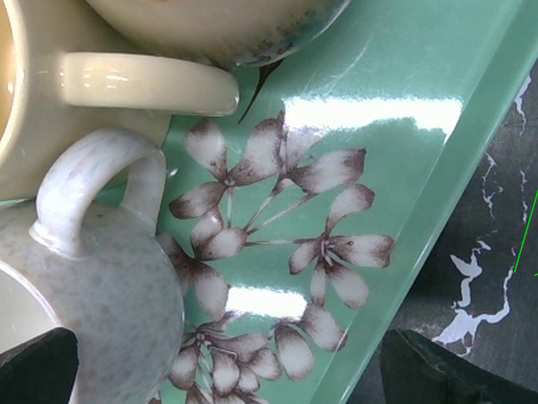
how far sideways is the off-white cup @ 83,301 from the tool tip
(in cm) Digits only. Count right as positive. -4.4
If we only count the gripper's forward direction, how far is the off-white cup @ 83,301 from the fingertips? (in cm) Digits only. 1.4
